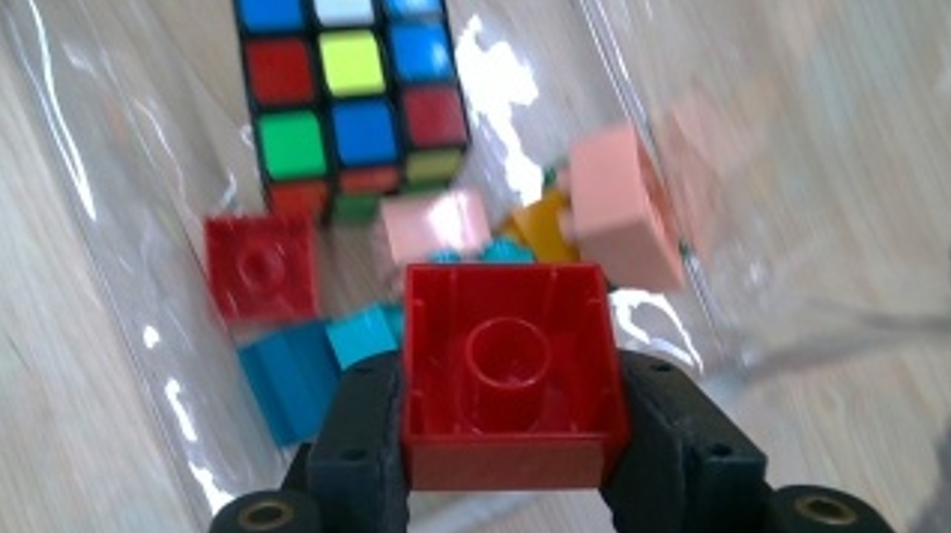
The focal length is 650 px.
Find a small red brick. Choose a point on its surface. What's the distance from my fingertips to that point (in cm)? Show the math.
Where the fingertips would meet: pixel (505, 394), depth ≈ 11.2 cm
Small red brick: pixel (258, 267), depth ≈ 19.6 cm
Forward = object depth - fingertip depth = 19.6 - 11.2 = 8.4 cm
Right of the fingertips ≈ -6.7 cm
Down from the fingertips ≈ -3.3 cm
Straight-line distance = √(forward² + right² + down²) = √(8.4² + (-6.7)² + (-3.3)²) = 11.2 cm
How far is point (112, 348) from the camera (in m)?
0.206
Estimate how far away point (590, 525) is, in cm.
23.1
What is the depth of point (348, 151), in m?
0.166
